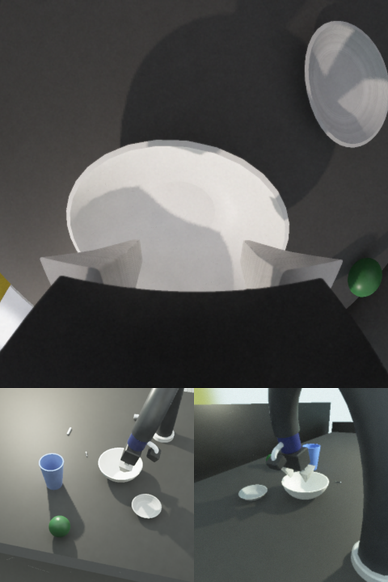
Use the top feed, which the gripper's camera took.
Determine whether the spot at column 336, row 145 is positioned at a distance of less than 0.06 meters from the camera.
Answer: Nope
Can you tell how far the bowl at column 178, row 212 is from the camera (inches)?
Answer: 6.5 inches from the camera.
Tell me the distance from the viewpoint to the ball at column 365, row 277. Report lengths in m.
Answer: 0.182 meters.
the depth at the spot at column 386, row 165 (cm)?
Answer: About 13.6 centimeters.
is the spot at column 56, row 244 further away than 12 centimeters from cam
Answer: Yep
